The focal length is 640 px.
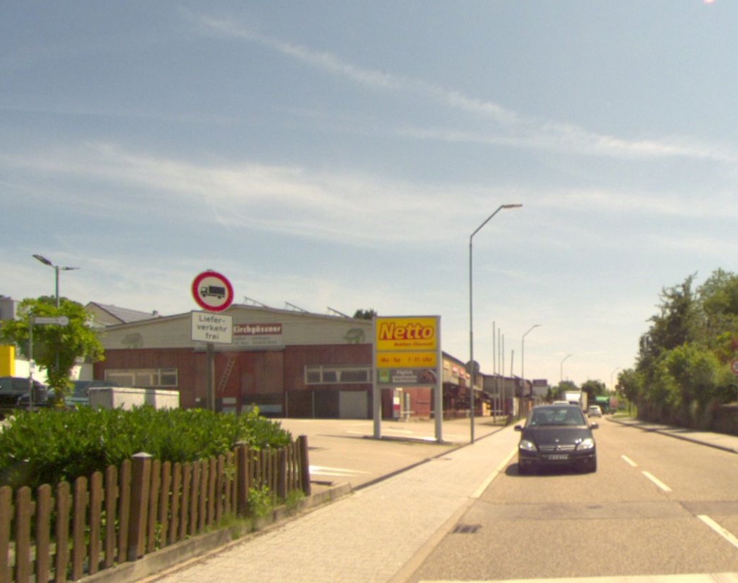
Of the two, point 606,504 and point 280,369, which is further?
point 280,369

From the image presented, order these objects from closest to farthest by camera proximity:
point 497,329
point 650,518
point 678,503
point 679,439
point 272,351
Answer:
point 650,518 < point 678,503 < point 679,439 < point 497,329 < point 272,351

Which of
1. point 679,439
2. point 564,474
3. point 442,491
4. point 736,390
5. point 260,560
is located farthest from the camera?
point 736,390

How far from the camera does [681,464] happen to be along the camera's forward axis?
14893 millimetres

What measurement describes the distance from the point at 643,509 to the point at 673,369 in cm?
2610

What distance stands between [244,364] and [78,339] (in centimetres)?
2407

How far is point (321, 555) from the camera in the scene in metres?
6.89

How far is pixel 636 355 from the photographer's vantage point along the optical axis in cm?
5823

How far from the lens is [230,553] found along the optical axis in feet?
22.1

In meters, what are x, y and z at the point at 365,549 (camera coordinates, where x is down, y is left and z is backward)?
(2.89, 0.04, -7.09)

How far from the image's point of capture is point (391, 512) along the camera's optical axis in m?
9.41

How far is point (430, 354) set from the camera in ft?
78.9

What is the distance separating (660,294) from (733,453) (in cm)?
3053

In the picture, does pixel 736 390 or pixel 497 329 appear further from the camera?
pixel 497 329

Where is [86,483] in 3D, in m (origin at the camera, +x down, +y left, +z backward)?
(1.85, 2.53, -6.67)

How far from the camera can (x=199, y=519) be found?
651cm

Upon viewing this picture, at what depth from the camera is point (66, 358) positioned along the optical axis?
23752 millimetres

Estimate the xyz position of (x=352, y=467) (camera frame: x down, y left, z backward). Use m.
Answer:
(4.10, 0.32, -15.01)

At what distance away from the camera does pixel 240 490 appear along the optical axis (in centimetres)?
709

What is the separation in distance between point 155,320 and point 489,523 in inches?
1745

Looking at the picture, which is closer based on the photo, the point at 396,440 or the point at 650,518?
the point at 650,518

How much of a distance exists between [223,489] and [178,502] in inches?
28.0

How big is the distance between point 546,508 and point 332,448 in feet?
36.3
